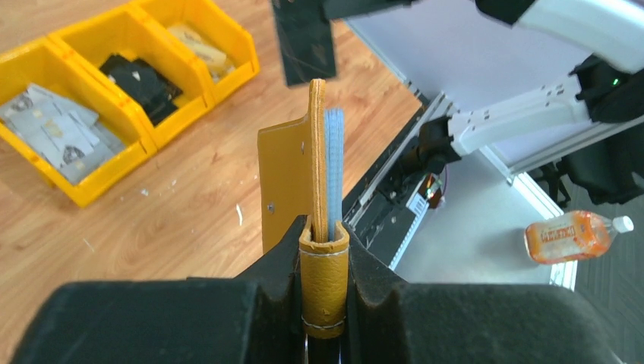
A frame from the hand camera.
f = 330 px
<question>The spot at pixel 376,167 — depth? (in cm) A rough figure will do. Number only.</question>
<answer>68</answer>
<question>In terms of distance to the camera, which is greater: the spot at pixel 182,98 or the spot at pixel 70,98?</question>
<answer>spot at pixel 182,98</answer>
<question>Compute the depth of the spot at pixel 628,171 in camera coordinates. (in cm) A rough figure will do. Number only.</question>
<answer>200</answer>
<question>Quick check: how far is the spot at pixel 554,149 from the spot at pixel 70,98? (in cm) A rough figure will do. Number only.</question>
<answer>99</answer>
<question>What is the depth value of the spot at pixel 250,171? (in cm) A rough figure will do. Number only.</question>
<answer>55</answer>
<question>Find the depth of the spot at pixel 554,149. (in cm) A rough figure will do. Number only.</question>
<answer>80</answer>
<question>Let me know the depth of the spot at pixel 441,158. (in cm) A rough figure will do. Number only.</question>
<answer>59</answer>
